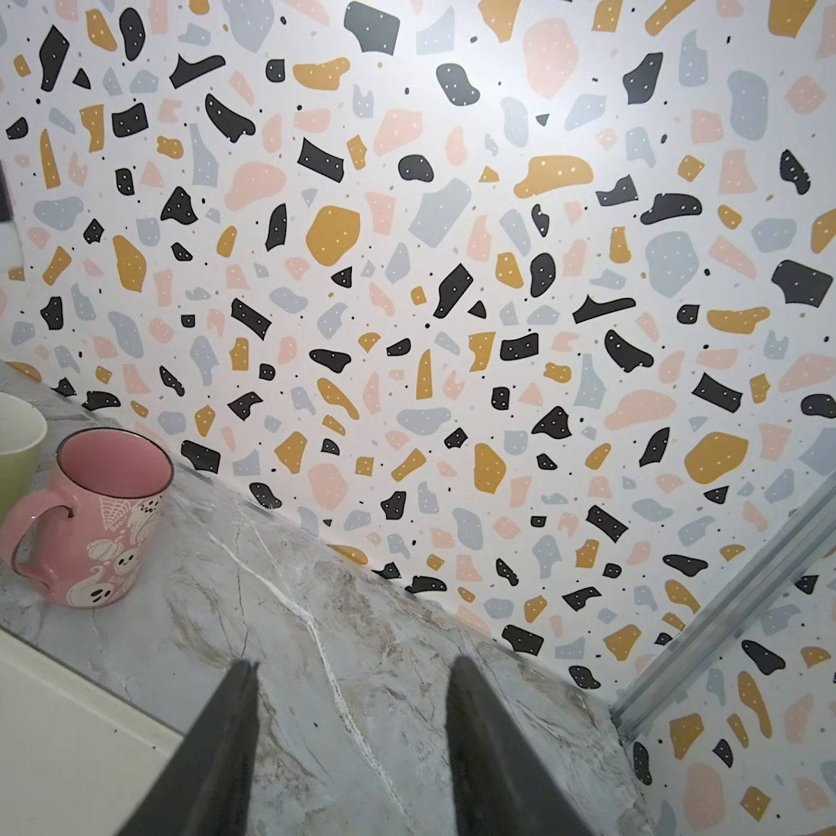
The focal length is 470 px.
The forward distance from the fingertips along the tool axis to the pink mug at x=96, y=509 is 22 cm.
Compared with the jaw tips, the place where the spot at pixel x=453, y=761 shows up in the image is lower.
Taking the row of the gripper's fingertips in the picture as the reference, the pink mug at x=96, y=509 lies above it.
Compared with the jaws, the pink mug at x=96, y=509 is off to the left.
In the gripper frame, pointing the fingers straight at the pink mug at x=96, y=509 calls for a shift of 18 cm left and 13 cm down.
